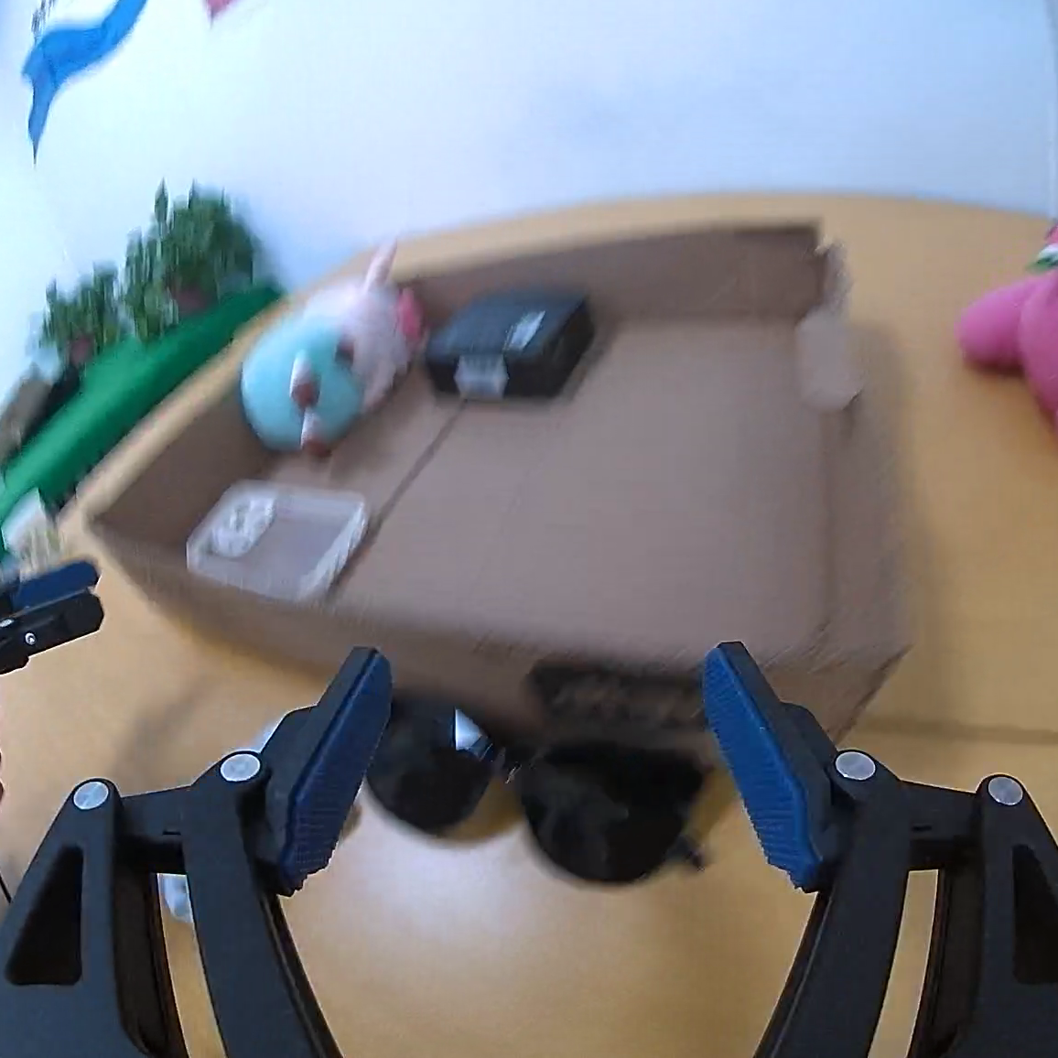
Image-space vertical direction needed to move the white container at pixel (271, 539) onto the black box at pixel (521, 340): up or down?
up
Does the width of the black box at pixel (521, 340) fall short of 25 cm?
yes
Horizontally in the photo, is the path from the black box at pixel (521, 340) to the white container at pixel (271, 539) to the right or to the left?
left
